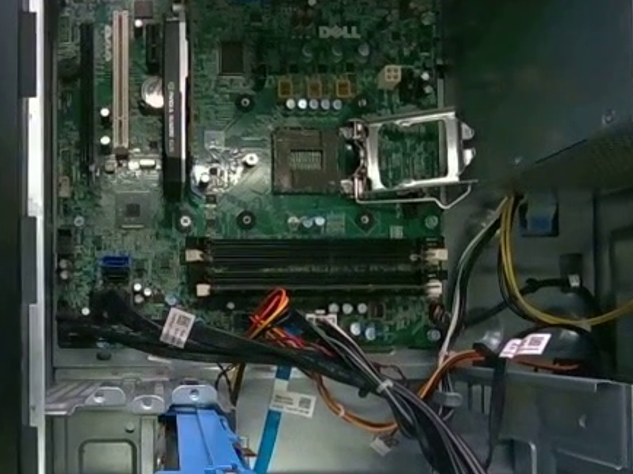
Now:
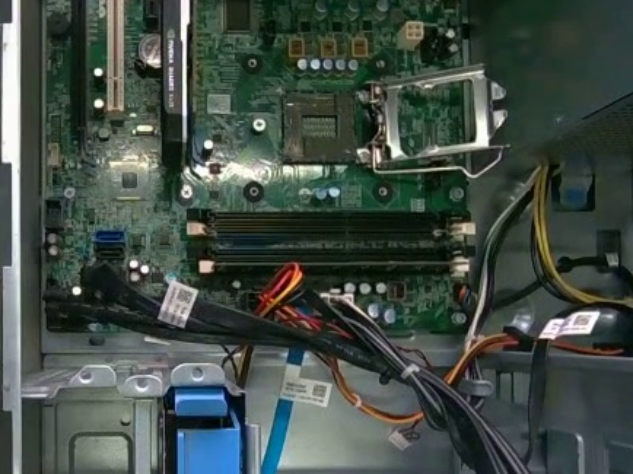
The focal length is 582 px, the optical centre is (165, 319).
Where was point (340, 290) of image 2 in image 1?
[325, 311]
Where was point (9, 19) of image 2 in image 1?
[34, 93]
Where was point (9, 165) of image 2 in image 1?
[34, 218]
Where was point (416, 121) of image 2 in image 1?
[395, 155]
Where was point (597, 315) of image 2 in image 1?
[548, 337]
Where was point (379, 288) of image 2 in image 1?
[361, 308]
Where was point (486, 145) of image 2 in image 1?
[456, 179]
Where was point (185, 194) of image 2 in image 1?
[184, 223]
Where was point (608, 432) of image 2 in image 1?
[555, 441]
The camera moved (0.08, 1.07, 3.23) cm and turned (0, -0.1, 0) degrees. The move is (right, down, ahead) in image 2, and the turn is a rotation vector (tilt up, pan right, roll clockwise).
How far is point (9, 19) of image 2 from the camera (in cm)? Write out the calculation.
In image 1: (34, 93)
Lens distortion: small
Corrected for the turn = (34, 93) rotated by (0, 0.1, 0) degrees = (35, 93)
Parallax in y = 93 − 19 = 74 px
Pixels from centre = 93 − 319 = -226 px
Depth = (focal length × move down − pixels from centre × move ahead) / parallax = (582 × 1.07 − (-226) × 3.23) / 74 = (622.74 − (-729.98)) / 74 = 1352.72 / 74 = 18.3 cm
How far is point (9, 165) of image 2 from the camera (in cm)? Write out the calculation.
In image 1: (34, 218)
Lens distortion: small
Corrected for the turn = (34, 218) rotated by (0, 0.1, 0) degrees = (35, 218)
Parallax in y = 218 − 165 = 53 px
Pixels from centre = 218 − 319 = -101 px
Depth = (focal length × move down − pixels from centre × move ahead) / parallax = (582 × 1.07 − (-101) × 3.23) / 53 = (622.74 − (-326.23)) / 53 = 948.97 / 53 = 17.9 cm
